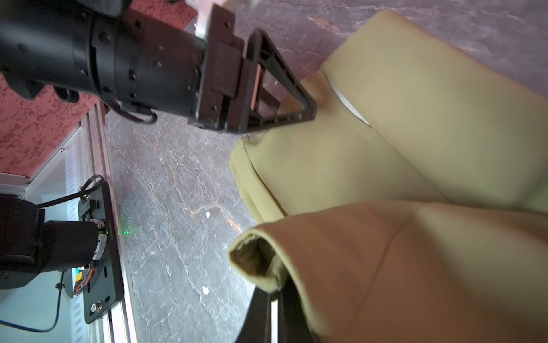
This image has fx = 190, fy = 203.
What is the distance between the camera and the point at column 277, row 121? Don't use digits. six inches
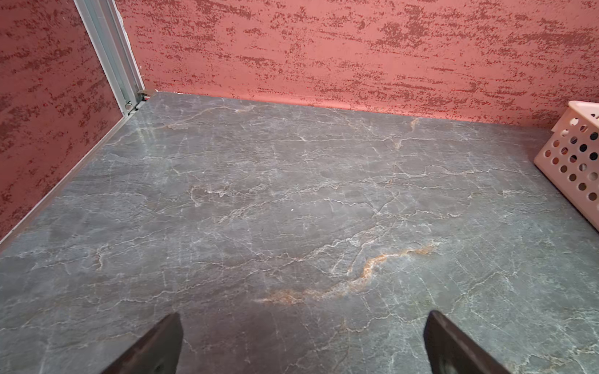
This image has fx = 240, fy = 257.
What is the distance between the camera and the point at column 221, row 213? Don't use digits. ten inches
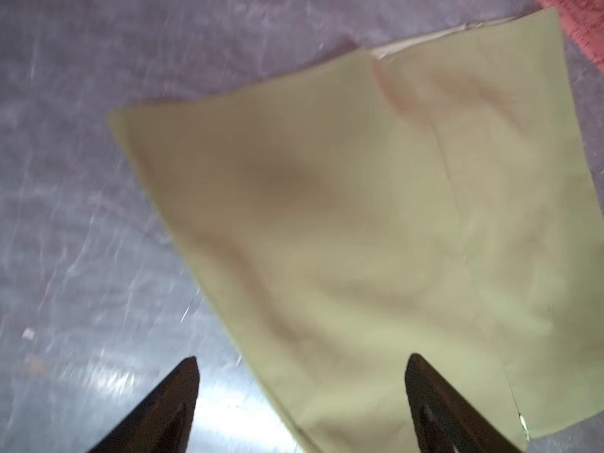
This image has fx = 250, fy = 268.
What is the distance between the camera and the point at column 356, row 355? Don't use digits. eight inches
